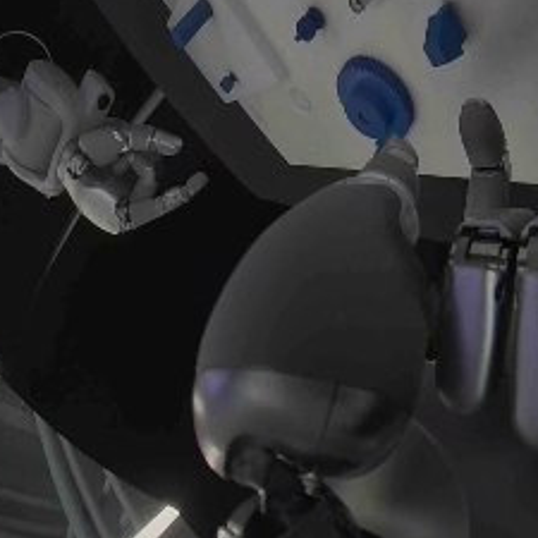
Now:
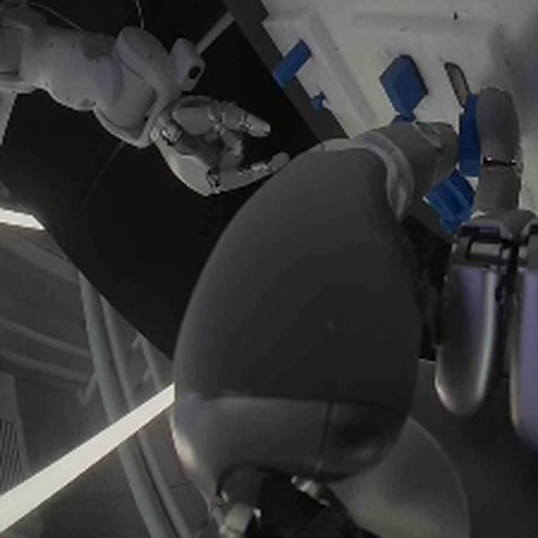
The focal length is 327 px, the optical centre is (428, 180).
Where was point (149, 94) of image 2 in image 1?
[56, 127]
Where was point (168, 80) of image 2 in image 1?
[75, 109]
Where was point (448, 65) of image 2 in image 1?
out of view
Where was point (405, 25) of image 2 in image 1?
out of view
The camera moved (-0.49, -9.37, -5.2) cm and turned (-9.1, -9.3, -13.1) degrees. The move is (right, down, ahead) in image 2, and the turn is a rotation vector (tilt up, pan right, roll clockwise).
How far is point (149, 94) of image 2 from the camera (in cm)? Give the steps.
In image 1: (56, 127)
Lens distortion: too large to triangulate
Depth: about 33.1 cm
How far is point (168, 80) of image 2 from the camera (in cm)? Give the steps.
In image 1: (75, 109)
Lens distortion: too large to triangulate
Depth: about 34.5 cm
